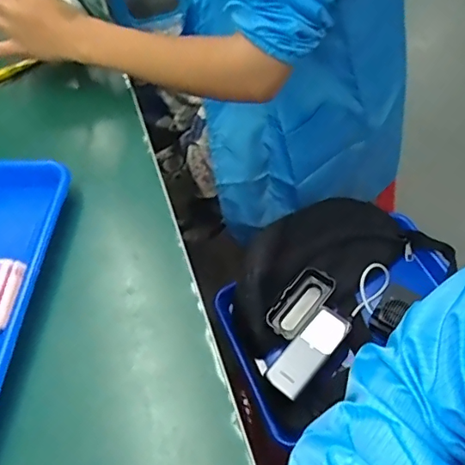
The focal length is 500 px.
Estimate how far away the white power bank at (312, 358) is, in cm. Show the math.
Endpoints: (337, 314), (277, 389)
True size ≈ 12.5 cm
Size in the image = sqrt((337 - 277)^2 + (389 - 314)^2) = 96 px
Distance = focal length * true size / size in the image = 500 * 12.5 / 96 = 65.1 cm
